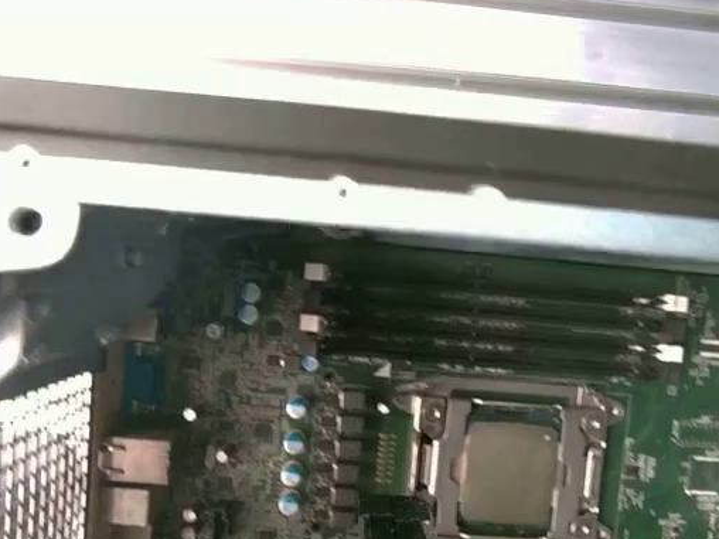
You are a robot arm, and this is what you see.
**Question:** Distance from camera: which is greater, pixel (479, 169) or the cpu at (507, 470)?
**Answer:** The cpu at (507, 470)

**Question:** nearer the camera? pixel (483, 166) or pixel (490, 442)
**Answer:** Pixel (483, 166)

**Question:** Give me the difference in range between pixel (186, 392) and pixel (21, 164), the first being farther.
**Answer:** 14.9 centimetres

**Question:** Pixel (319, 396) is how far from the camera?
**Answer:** 24.2 centimetres

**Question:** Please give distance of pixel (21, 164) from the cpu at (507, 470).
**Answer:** 21.5 centimetres

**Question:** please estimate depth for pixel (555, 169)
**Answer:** 9.2 centimetres

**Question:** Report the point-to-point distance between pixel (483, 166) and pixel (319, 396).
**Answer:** 17.1 centimetres

